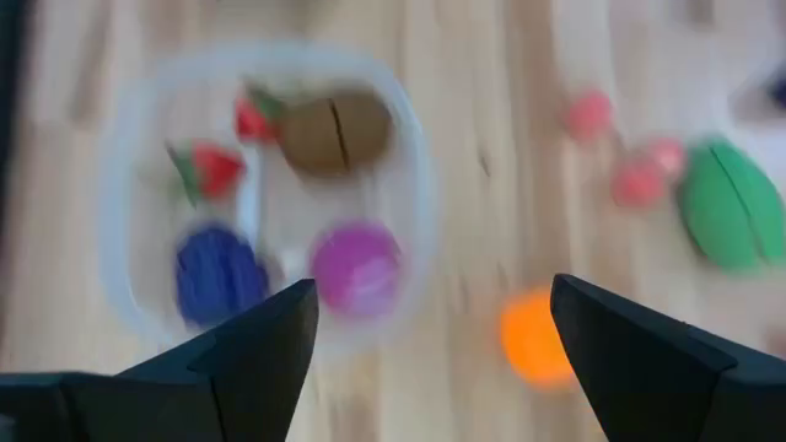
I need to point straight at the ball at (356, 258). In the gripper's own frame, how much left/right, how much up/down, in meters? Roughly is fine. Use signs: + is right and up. [-0.03, -0.03]
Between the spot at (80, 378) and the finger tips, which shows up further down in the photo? the spot at (80, 378)
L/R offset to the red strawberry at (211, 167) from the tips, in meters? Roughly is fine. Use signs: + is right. -0.12
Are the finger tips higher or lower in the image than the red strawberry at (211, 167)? lower
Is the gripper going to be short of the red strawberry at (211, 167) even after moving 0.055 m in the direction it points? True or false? true
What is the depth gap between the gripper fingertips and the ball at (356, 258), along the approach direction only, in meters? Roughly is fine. 0.09
